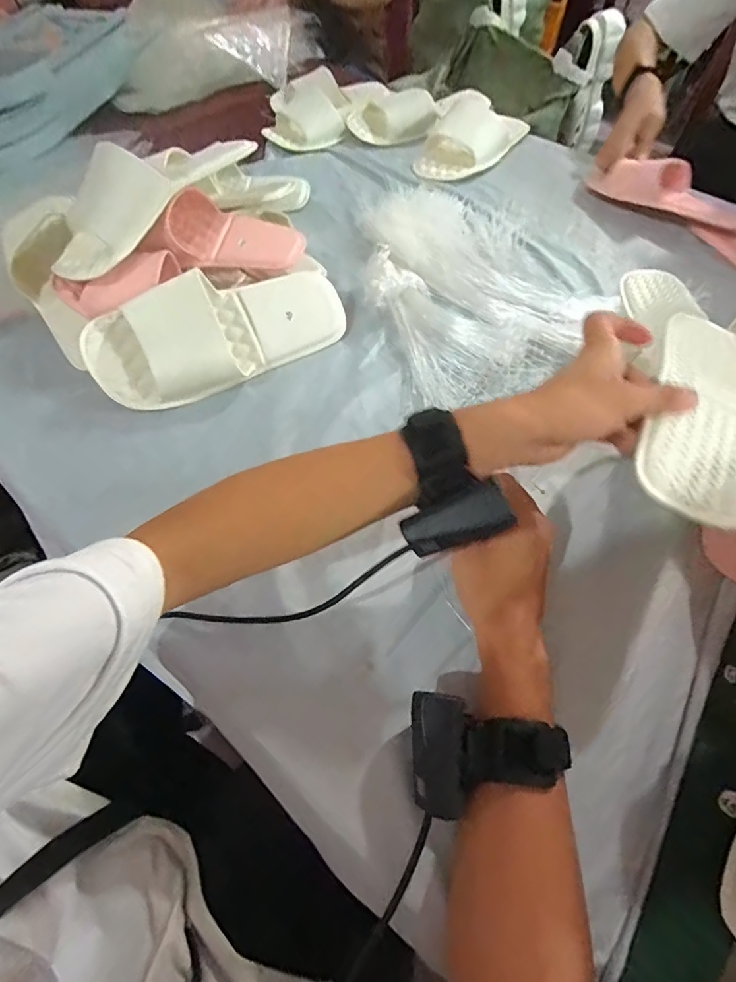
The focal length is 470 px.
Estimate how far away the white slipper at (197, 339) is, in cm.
50.9
